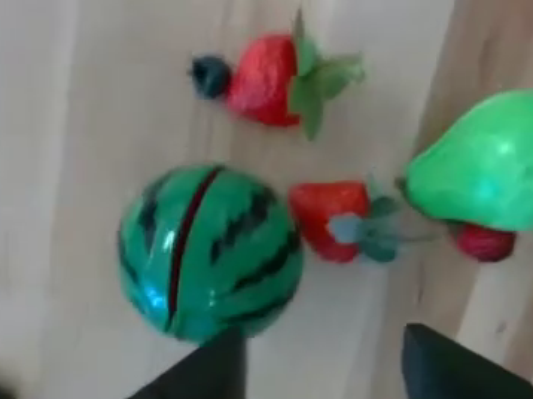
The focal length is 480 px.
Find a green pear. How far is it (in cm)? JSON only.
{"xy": [503, 161], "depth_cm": 15.8}
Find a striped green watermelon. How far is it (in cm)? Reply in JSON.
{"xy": [209, 253], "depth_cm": 12.9}
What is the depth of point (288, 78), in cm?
15.4
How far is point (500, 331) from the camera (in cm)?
21.9
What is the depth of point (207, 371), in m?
0.080
